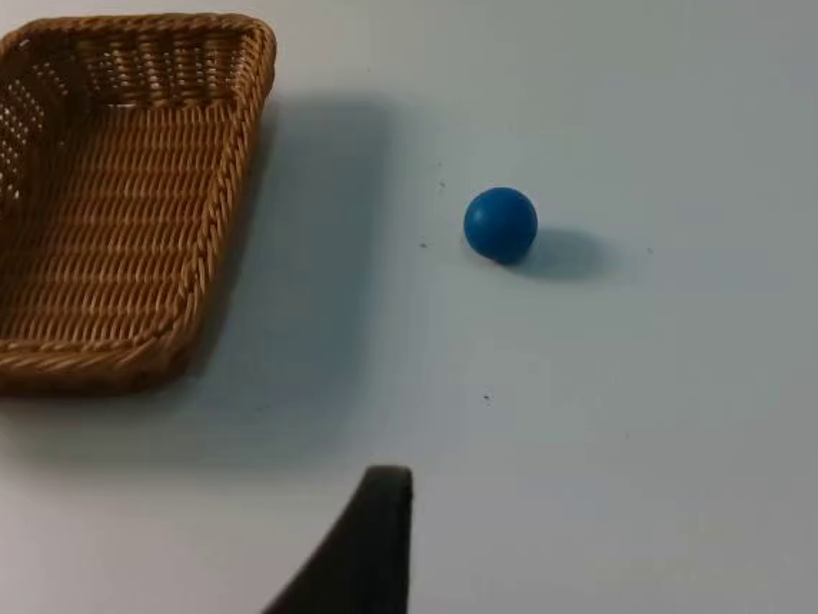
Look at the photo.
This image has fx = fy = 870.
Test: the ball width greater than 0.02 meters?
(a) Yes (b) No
(a)

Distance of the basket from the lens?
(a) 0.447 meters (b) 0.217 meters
(a)

